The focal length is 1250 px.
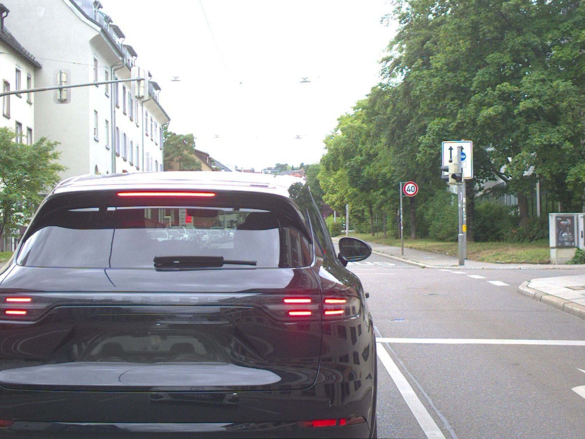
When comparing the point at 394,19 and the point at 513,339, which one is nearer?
the point at 513,339

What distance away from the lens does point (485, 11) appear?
42.8 metres

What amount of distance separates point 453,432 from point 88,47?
62.5 metres

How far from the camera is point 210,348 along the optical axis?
530 centimetres

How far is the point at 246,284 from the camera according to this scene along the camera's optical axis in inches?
212

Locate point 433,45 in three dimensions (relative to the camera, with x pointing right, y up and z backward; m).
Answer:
(5.80, 7.07, -51.33)

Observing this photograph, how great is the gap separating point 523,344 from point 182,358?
30.4 feet

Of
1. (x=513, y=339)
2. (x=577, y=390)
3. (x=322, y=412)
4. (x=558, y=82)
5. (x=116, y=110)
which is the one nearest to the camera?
(x=322, y=412)

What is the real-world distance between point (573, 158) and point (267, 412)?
122 ft

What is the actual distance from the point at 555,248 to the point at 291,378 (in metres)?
38.4

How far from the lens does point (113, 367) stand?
210 inches

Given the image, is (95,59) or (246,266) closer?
(246,266)

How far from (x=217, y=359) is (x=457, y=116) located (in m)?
41.9

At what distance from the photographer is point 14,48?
61009mm

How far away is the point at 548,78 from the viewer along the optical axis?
40523 mm

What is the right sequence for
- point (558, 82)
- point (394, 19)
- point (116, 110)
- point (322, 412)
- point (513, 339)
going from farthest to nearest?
point (116, 110), point (394, 19), point (558, 82), point (513, 339), point (322, 412)

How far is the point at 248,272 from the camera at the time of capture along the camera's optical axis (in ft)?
17.8

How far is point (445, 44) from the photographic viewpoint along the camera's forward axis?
47.1 m

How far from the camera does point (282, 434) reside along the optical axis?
212 inches

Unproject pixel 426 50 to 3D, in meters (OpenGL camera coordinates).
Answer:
(5.42, 6.82, -50.75)

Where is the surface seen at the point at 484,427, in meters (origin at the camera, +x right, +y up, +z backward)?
(1.32, -1.41, -8.59)

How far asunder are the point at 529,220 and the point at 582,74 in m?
13.5
